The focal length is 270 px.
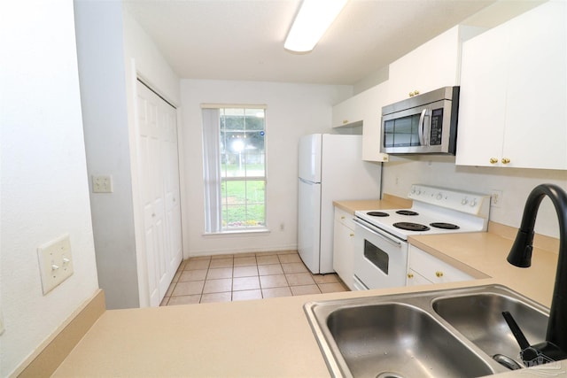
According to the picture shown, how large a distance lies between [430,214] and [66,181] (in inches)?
96.9

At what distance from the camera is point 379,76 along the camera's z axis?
10.2 feet

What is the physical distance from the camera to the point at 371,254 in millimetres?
2215

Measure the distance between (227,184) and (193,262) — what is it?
1146 mm

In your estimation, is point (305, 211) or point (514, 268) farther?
point (305, 211)

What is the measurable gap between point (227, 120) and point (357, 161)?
1866 millimetres

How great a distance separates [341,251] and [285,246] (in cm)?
124

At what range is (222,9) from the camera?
1847 millimetres

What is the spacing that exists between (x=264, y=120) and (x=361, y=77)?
1.41 meters

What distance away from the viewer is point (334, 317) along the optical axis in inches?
34.5

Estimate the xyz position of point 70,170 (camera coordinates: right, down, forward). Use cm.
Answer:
(-57, -5, 71)

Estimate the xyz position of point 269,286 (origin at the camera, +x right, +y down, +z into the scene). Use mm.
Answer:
(-150, 1068, 2910)

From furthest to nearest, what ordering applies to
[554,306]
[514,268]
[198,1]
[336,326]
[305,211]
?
[305,211], [198,1], [514,268], [336,326], [554,306]

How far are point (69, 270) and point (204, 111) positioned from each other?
316cm

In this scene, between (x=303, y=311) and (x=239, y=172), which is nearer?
(x=303, y=311)

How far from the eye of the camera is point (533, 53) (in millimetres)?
1226

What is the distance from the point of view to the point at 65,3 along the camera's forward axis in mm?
699

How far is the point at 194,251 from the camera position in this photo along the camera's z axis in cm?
374

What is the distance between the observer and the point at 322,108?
3814 millimetres

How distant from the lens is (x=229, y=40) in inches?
91.7

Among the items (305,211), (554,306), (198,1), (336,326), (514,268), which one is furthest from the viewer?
(305,211)

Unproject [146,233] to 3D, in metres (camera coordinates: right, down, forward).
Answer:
(-1.11, 0.36, 2.16)

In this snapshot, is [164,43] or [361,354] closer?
[361,354]
